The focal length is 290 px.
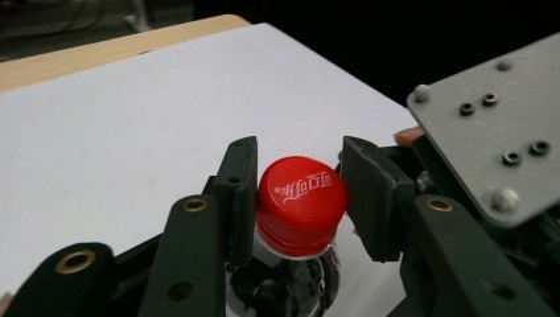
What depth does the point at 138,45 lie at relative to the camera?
47.7 cm

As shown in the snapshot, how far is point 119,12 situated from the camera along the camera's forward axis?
1.588 metres

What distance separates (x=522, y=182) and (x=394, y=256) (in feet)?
0.160

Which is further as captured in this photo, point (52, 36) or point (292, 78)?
point (52, 36)

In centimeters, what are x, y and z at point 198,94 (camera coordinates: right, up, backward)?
(-11.5, 9.1, -40.4)

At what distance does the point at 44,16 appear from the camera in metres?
1.397

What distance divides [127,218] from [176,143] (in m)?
0.105

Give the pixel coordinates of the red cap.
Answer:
(300, 198)

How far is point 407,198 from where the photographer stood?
3.14 inches

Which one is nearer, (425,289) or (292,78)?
(425,289)

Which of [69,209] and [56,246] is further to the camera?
[69,209]

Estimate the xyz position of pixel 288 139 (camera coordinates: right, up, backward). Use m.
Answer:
(0.011, 0.026, -0.381)

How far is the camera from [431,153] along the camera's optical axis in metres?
0.116

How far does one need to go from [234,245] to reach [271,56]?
0.478 metres

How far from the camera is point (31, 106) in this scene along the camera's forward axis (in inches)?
13.04

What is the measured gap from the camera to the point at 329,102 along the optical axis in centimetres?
45.5

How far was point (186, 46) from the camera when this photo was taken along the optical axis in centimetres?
47.6

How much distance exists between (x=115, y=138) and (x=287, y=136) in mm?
206
